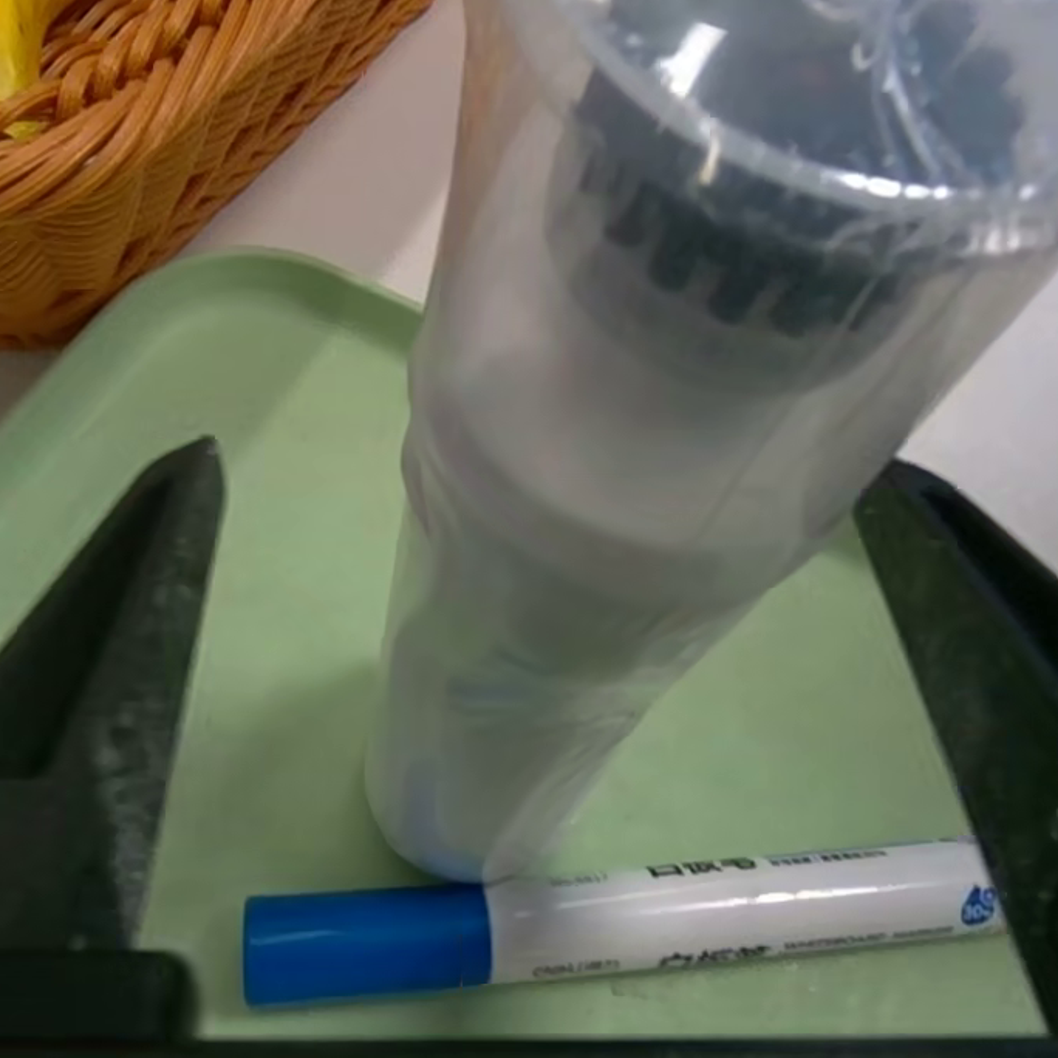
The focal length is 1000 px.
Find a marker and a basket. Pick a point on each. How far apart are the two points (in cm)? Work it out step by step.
Marker: at (741, 908), depth: about 16.1 cm
Basket: at (163, 112), depth: about 14.6 cm
Gap across the image: about 15.2 cm
Depth gap = 16.1 - 14.6 = 1.5 cm
Total distance = sqrt(gap across the image^2 + depth gap^2) = sqrt(15.2^2 + 1.5^2) = 15.3 cm
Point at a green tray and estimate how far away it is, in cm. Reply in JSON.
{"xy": [246, 351], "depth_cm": 22.8}
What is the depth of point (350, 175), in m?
0.267
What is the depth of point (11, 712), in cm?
8.2
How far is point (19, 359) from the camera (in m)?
0.223
